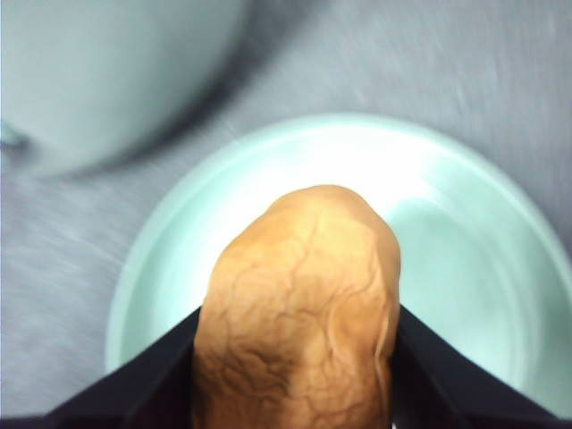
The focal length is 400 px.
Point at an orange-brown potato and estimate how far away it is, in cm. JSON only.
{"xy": [295, 340], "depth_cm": 8.0}
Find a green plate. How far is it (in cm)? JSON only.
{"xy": [487, 277], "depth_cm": 18.1}
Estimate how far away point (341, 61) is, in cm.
24.4
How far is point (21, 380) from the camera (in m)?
0.228
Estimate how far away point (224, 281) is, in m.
0.087
